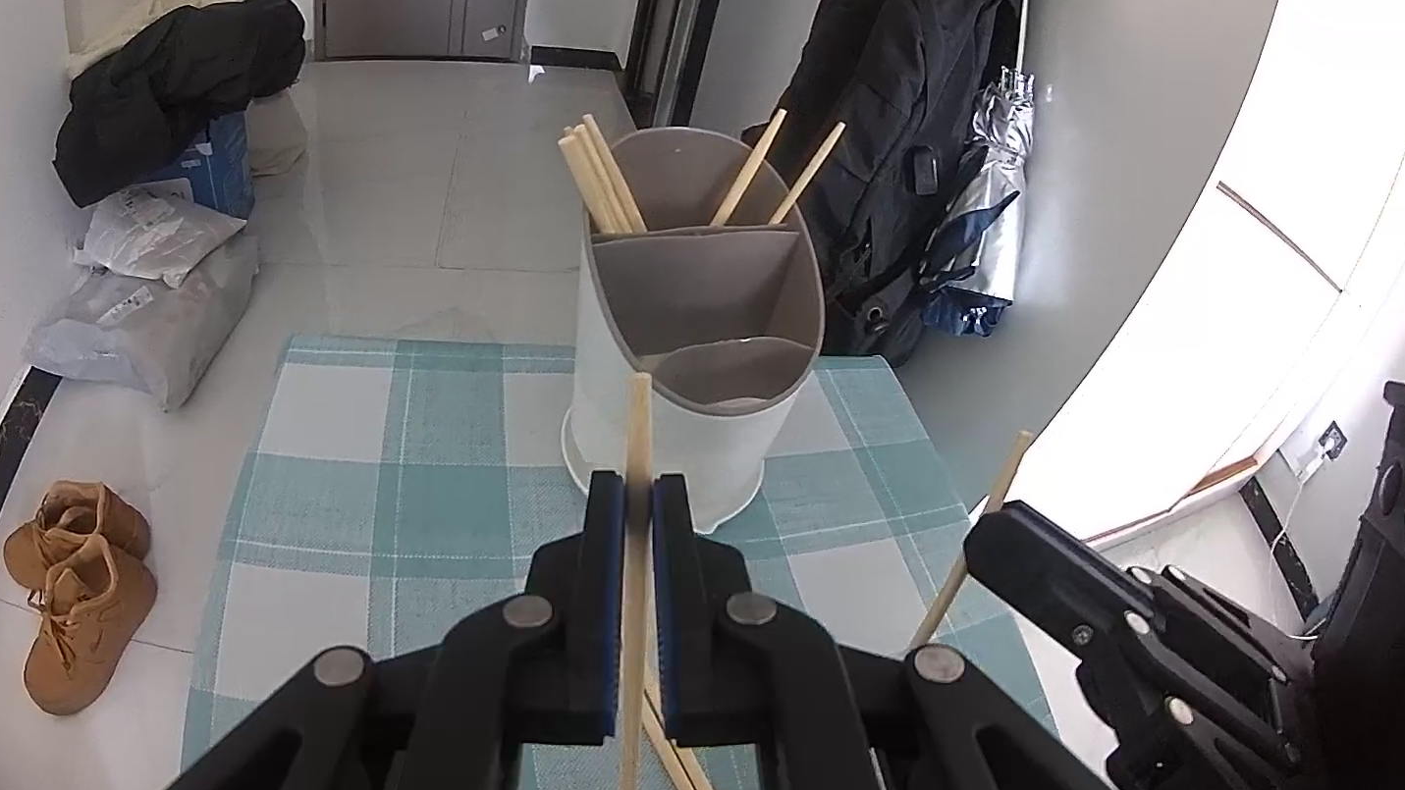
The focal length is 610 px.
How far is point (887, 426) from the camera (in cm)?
40.5
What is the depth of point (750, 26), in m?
0.976
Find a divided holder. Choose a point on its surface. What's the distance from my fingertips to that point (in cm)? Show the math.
Where the fingertips would meet: at (632, 504), depth ≈ 13.1 cm
Divided holder: at (719, 312), depth ≈ 29.8 cm
Ahead = object depth − fingertip depth = 29.8 − 13.1 = 16.7 cm
Right of the fingertips ≈ 4.2 cm
Down from the fingertips ≈ -5.2 cm
Total distance = √(ahead² + right² + down²) = √(16.7² + 4.2² + (-5.2)²) = 18.0 cm
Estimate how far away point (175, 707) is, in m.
0.455
